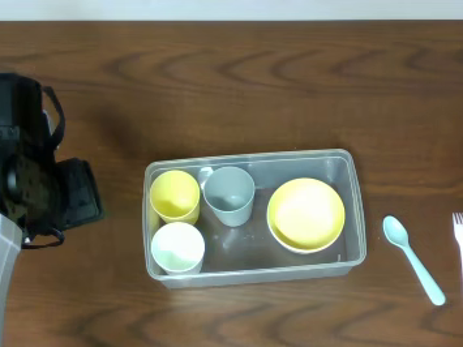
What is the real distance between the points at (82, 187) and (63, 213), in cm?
3.4
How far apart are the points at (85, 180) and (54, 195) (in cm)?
5.4
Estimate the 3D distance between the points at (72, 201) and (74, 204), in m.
0.004
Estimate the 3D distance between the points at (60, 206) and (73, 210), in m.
0.02
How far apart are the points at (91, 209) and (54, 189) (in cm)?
5.4
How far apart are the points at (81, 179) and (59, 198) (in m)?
0.04
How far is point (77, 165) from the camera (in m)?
0.62
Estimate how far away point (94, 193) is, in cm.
64.3
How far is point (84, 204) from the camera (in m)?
0.62
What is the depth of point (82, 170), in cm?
62.4
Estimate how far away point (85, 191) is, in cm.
62.3
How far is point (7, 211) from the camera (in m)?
0.45
